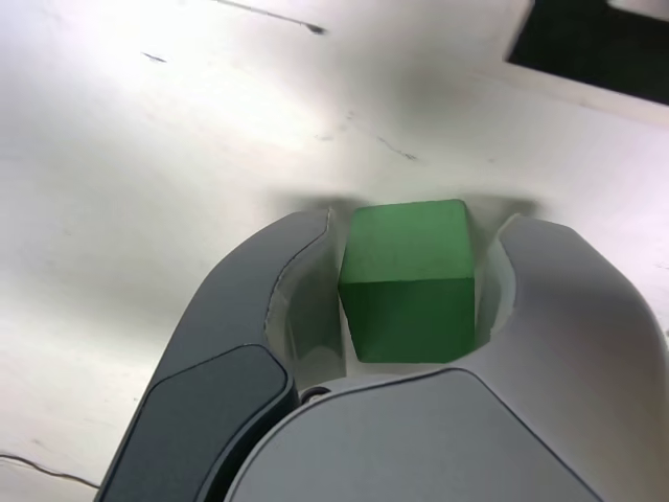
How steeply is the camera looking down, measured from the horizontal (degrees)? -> 49
